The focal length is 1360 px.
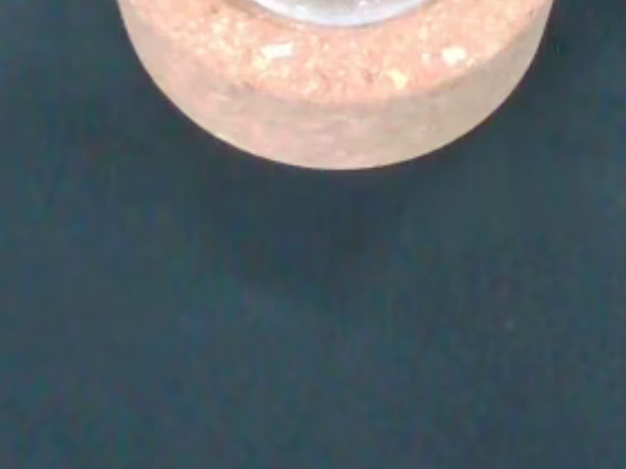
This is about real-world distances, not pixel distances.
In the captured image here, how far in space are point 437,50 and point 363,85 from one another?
13 mm

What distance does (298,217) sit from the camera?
0.235 meters

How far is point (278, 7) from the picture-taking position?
0.703 ft

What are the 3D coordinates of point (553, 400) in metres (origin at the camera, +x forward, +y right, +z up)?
(0.224, 0.040, -0.028)

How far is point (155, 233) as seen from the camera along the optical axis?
0.768 ft

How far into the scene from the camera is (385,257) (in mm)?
232

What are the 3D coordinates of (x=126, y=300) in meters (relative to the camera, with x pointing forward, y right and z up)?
(0.230, -0.030, -0.011)

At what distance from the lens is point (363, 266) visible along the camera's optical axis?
0.232m

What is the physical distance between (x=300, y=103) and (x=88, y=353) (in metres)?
0.054

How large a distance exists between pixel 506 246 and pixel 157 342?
6.1 cm

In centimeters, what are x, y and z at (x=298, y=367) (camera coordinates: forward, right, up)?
(22.6, -0.2, -2.2)

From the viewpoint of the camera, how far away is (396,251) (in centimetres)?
23.3

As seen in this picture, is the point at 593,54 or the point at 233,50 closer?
the point at 233,50

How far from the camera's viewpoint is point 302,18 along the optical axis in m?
0.214

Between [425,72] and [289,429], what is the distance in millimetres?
62

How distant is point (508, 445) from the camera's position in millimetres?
221

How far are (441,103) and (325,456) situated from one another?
0.197 feet

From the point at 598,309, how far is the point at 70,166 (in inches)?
3.66

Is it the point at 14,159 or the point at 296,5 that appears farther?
the point at 14,159

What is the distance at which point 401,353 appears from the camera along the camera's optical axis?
0.744 ft
